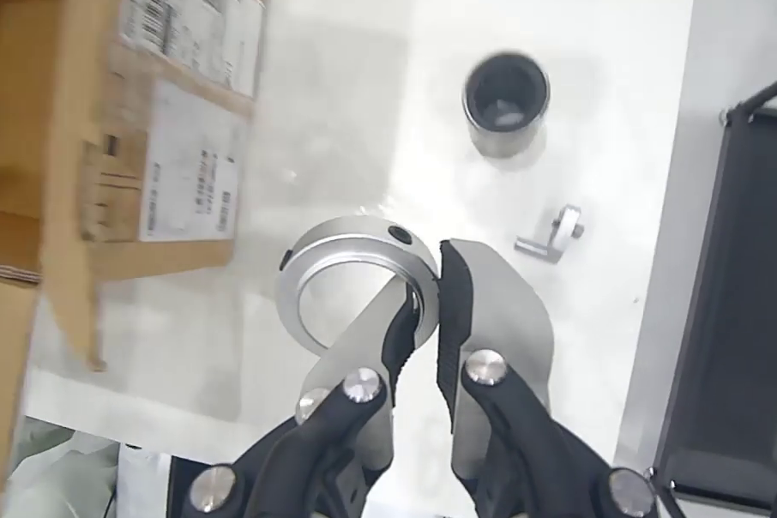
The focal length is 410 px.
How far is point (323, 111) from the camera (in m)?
0.330
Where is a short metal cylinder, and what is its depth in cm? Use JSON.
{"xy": [506, 94], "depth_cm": 27.2}
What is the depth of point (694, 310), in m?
0.816
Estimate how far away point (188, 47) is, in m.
0.252
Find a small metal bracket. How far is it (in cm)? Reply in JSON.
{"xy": [567, 226], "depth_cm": 28.5}
